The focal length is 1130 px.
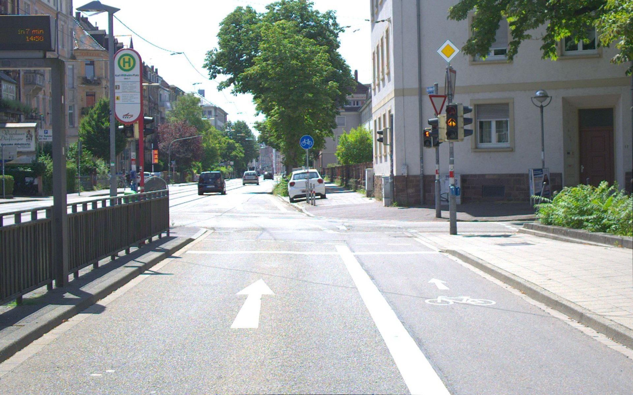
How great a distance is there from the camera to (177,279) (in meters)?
16.1

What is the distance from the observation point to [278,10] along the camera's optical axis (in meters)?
79.3

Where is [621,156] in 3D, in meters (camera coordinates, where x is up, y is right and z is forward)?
(1.24, 10.26, 37.77)

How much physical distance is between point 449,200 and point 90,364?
101 feet

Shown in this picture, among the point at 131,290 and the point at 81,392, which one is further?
the point at 131,290

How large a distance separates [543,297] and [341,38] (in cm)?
6717

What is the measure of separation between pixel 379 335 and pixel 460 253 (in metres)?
10.1

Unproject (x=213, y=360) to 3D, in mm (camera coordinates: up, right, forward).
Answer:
(-1351, -816, 9175)

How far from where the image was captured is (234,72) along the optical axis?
79.8 m

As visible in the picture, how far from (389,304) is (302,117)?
56736 millimetres

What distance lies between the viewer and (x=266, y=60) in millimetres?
76669

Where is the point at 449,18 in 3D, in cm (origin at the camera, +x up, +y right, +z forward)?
(603, 471, 3923)

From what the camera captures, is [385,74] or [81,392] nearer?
[81,392]

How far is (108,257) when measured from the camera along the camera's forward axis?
15.9 m

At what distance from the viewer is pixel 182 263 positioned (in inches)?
733

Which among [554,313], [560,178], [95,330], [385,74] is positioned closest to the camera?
[95,330]

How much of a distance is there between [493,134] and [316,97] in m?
29.0

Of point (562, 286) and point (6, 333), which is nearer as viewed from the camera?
point (6, 333)

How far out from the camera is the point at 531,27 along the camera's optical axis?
33.2 m

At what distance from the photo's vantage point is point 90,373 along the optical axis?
8583 mm

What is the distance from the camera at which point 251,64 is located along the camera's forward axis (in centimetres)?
7934

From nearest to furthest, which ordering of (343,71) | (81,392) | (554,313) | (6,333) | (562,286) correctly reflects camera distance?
1. (81,392)
2. (6,333)
3. (554,313)
4. (562,286)
5. (343,71)

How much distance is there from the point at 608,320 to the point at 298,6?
69.8 m
